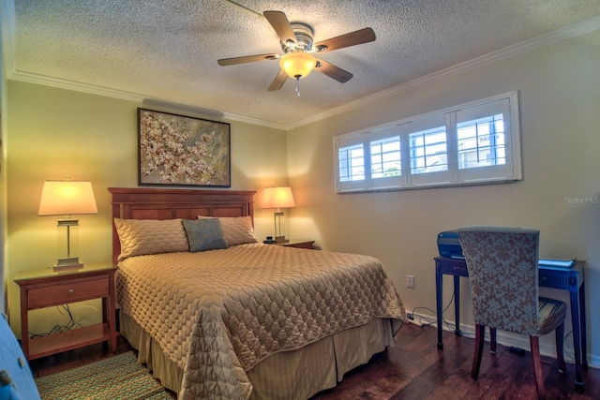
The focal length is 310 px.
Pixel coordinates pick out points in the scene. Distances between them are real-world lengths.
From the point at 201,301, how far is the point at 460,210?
2335 millimetres

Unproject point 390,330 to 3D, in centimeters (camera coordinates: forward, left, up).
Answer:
(236, -69, -100)

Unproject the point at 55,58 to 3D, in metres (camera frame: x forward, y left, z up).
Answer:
(2.43, 1.91, 1.11)

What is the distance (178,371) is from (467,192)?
2.60 m

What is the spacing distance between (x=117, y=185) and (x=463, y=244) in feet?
10.3

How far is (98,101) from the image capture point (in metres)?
3.02

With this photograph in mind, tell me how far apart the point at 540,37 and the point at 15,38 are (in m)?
3.77

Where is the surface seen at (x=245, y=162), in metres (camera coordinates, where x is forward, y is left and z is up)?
(4.11, 0.73, 0.50)

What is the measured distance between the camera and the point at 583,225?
2.19 metres

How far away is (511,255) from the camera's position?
1834mm

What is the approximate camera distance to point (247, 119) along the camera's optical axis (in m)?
4.12

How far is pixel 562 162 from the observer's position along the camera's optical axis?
227 centimetres

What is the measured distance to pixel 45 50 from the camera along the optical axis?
2303 millimetres

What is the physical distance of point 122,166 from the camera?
3.14m

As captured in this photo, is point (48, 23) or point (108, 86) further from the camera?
point (108, 86)

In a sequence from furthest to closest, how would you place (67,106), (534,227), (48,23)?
(67,106), (534,227), (48,23)

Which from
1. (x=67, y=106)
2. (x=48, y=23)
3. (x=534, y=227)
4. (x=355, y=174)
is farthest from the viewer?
(x=355, y=174)

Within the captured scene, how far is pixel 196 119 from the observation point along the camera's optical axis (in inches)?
143

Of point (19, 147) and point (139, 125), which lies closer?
point (19, 147)

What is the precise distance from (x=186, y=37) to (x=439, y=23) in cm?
175

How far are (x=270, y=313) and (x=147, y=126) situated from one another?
2572mm

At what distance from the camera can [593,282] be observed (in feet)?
7.07
